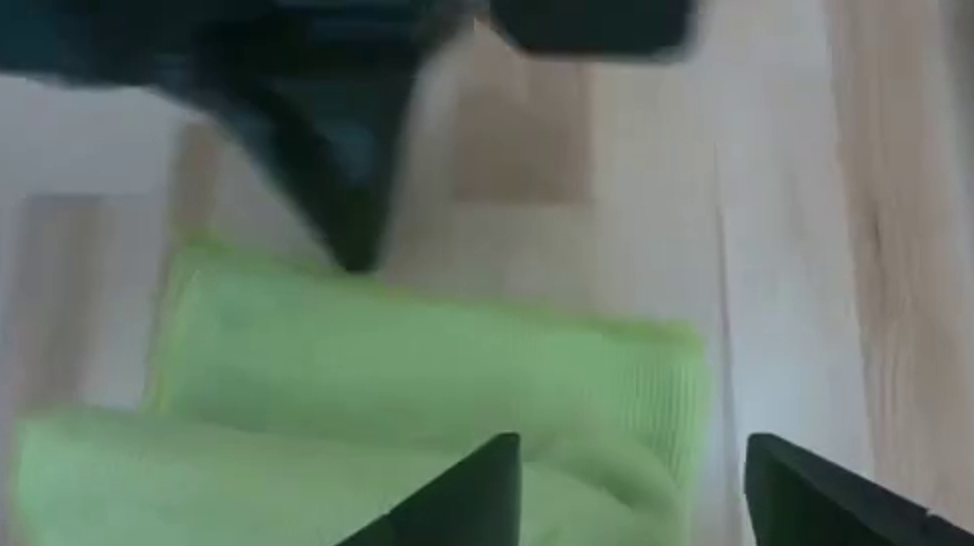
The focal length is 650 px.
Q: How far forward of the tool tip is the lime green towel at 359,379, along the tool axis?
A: About 0.078 meters
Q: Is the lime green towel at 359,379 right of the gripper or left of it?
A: Left
